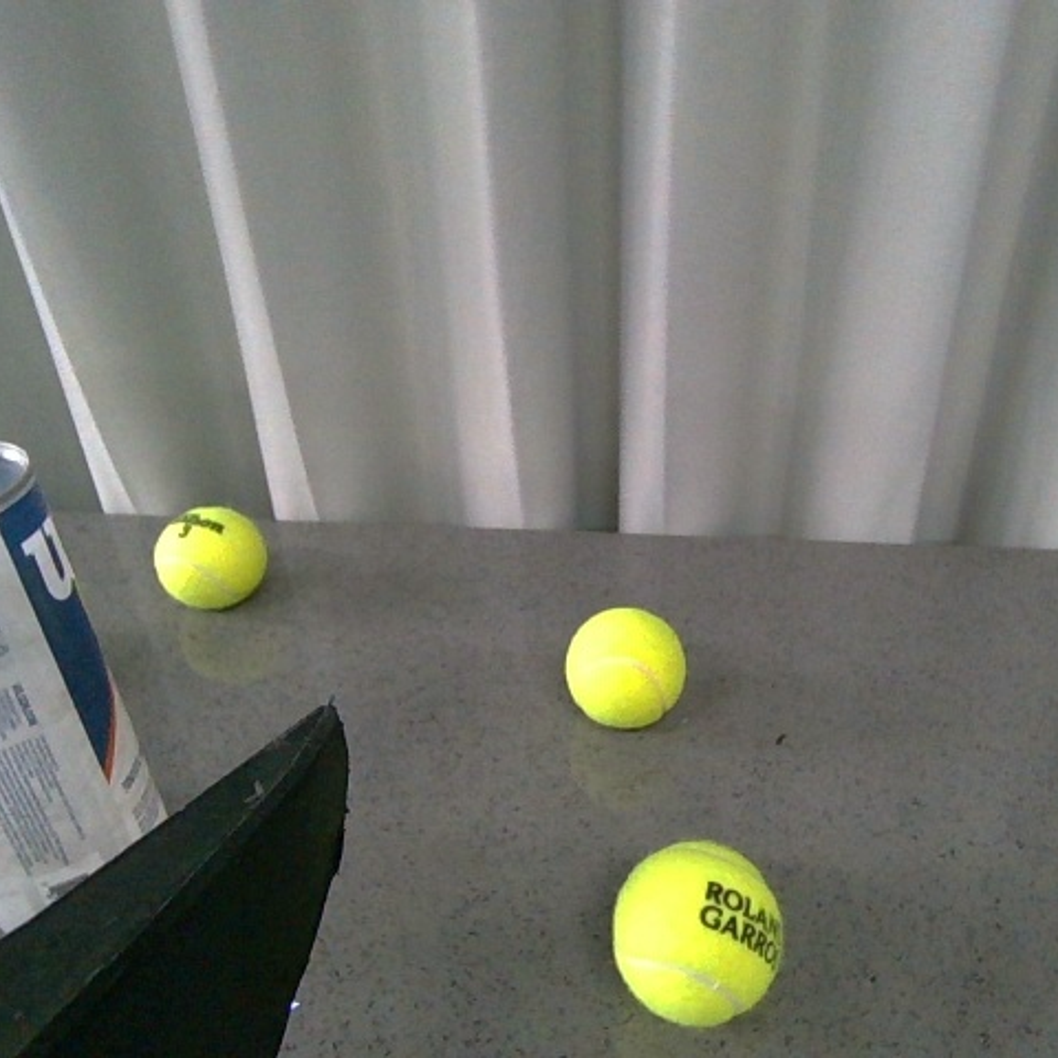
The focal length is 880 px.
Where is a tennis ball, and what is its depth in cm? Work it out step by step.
Location: (697, 924)
Endpoints: (613, 933), (781, 933)
Size in pixels = 781 − 613 = 168 px
Actual size ≈ 6.5 cm
Distance = focal length × actual size ÷ size in pixels = 880 × 6.5 ÷ 168 = 34.0 cm
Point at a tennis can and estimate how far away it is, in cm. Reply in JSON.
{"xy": [36, 776], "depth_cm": 32.0}
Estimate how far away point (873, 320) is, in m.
0.615
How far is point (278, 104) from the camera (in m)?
0.551
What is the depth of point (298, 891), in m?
0.088
